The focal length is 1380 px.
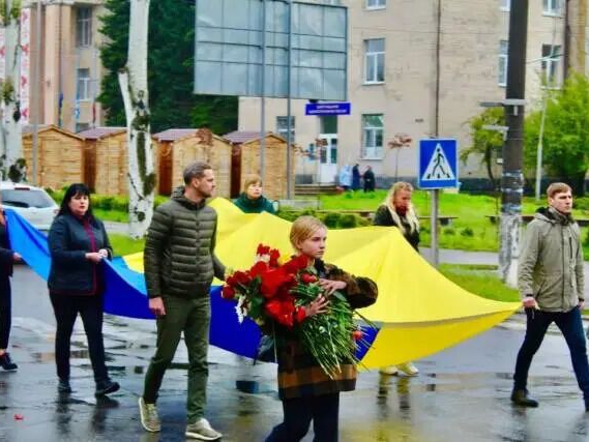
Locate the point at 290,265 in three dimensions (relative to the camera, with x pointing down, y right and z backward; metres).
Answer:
(0.25, -0.02, -7.67)

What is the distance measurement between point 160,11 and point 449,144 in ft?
189

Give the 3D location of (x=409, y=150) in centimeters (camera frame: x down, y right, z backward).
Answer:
(-316, 515, -6194)

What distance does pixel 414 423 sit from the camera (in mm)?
10648

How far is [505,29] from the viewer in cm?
6265

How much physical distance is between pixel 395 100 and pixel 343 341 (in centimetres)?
5537

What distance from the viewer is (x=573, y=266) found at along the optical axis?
1165 cm

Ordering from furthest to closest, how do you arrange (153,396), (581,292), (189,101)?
(189,101), (581,292), (153,396)

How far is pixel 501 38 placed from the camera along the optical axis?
62.8m

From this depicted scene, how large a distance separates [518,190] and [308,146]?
45.0 metres

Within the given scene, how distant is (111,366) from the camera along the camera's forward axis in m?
13.3

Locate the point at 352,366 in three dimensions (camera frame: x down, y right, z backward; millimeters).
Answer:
(837, 332, -7922)

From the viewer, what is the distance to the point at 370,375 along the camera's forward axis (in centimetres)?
1320

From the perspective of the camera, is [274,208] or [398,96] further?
[398,96]

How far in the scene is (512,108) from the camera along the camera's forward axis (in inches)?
827

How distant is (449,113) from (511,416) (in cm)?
5119

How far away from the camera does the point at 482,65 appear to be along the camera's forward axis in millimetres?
62278

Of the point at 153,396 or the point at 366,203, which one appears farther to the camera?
the point at 366,203

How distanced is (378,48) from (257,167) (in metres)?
11.0

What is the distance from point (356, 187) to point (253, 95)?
1154 inches

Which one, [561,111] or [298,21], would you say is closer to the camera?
[298,21]

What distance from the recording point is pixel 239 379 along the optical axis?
1272 cm

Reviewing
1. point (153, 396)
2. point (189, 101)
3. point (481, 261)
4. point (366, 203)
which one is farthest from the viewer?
point (189, 101)
